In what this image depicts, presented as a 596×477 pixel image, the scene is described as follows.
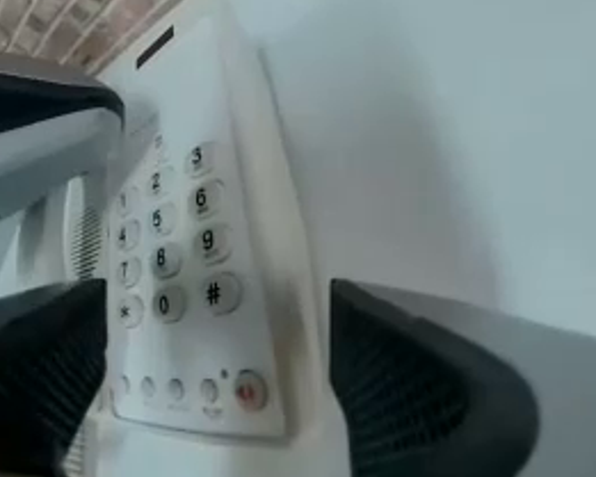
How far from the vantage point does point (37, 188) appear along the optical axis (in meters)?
0.110

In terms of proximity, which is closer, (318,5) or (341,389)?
(341,389)

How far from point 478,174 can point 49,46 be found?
756 mm

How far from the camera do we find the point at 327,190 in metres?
0.171

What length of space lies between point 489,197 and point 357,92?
0.089 m

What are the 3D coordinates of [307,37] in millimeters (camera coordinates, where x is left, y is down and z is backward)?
(-11, -136, -213)

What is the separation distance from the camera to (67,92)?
116 mm

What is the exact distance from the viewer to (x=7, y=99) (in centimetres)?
11.2

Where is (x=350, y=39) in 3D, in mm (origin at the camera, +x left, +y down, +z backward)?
(-37, -117, -188)

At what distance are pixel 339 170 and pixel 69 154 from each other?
12.3 cm

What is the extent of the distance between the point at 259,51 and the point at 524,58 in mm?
189

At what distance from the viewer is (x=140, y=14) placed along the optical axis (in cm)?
44.5

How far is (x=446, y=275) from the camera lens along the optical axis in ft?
0.427

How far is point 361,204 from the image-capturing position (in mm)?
158

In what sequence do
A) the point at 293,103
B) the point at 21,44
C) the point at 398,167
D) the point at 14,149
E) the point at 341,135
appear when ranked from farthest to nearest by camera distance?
the point at 21,44 > the point at 293,103 > the point at 341,135 > the point at 398,167 > the point at 14,149

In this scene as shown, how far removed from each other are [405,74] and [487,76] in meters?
0.041

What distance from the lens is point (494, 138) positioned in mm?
129

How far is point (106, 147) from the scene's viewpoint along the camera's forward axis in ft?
0.410

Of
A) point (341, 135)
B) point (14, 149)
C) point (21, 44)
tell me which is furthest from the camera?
point (21, 44)

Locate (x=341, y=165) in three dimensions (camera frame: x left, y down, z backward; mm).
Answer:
(-22, -35, -170)

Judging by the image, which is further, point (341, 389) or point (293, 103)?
point (293, 103)

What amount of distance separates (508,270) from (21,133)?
0.588 feet

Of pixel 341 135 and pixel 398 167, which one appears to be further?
pixel 341 135
